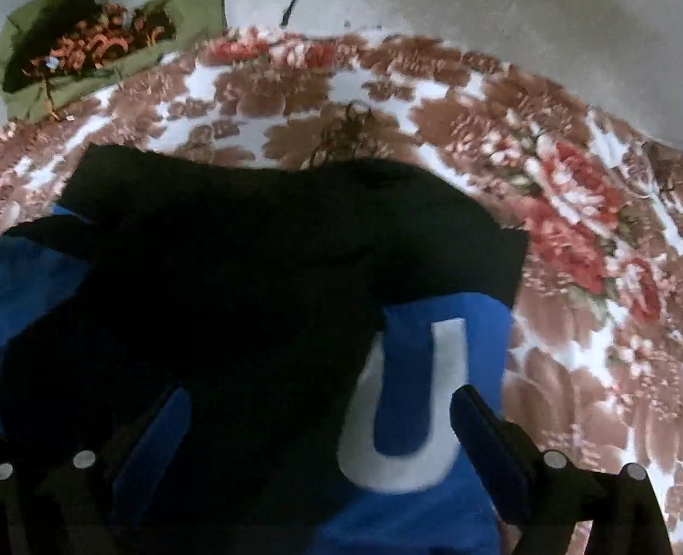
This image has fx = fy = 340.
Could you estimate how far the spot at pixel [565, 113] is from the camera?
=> Roughly 17.4 inches from the viewpoint.
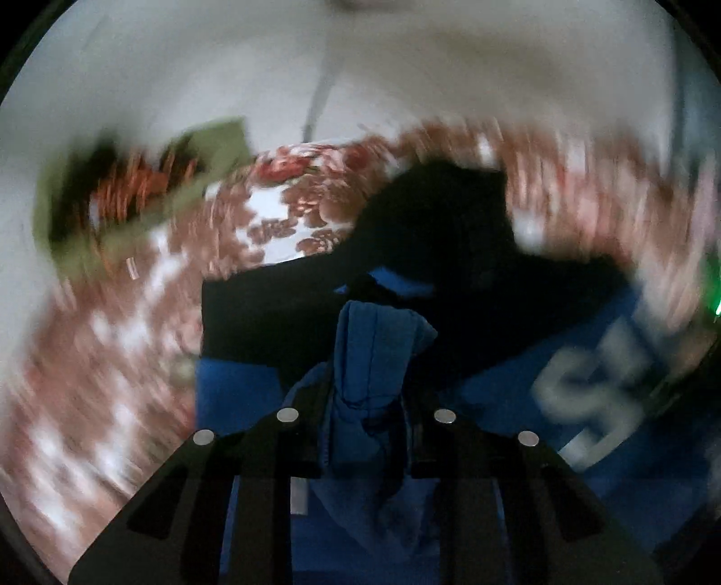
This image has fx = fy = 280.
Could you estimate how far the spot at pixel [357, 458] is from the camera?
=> Roughly 3.6 inches from the viewpoint.
